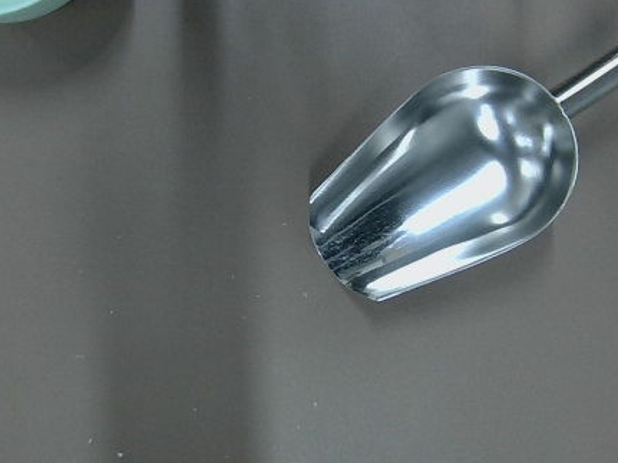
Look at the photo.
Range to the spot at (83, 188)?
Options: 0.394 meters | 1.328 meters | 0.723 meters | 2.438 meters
0.394 meters
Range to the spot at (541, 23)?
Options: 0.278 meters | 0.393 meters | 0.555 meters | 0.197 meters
0.393 meters
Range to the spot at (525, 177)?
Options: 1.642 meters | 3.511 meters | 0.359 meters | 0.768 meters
0.359 meters
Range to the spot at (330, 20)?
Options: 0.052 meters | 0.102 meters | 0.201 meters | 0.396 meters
0.396 meters
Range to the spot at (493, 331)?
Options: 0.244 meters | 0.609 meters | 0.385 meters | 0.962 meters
0.385 meters
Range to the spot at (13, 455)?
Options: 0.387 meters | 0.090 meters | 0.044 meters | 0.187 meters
0.387 meters
